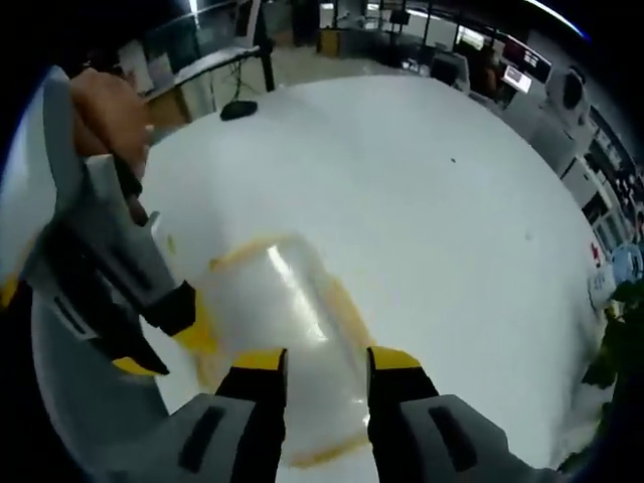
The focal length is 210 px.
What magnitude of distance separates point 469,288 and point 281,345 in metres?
0.234

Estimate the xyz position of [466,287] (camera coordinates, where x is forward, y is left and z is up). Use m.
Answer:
(0.224, -0.178, -0.050)

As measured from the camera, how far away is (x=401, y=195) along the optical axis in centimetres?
29.0

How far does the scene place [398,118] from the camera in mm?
410

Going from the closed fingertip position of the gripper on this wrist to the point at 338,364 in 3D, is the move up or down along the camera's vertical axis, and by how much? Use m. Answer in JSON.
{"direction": "down", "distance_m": 0.061}

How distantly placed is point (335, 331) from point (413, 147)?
1.152 feet

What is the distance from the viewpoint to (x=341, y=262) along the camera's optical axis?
9.51 inches

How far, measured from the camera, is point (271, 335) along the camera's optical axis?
20.2cm

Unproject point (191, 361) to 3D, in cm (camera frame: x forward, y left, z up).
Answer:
(18.1, 15.2, -12.9)

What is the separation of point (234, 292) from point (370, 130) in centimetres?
37.8

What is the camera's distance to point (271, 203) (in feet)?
0.923

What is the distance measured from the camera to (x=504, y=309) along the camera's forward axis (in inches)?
8.12

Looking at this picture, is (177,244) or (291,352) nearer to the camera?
(291,352)

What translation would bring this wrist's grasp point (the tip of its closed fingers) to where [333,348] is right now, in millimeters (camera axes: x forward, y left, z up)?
(69, 3, -45)

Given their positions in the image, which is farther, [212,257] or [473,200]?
[473,200]

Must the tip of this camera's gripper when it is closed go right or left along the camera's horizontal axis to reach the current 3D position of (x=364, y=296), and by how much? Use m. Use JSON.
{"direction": "right", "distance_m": 0.031}

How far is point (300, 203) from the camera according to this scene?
281 millimetres

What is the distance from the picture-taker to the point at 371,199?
0.935 feet

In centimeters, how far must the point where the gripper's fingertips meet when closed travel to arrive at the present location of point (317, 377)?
9.3

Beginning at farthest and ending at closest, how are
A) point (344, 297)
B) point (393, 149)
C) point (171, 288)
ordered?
point (393, 149) → point (344, 297) → point (171, 288)

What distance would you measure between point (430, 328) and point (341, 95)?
0.575 meters

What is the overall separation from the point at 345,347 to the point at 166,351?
216 millimetres

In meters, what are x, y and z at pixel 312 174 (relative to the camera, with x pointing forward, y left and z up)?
(0.308, 0.020, 0.111)

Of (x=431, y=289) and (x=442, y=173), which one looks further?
(x=442, y=173)

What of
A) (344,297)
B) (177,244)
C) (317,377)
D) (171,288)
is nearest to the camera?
(171,288)

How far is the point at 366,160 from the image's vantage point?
326mm

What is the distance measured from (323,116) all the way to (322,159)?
0.537 ft
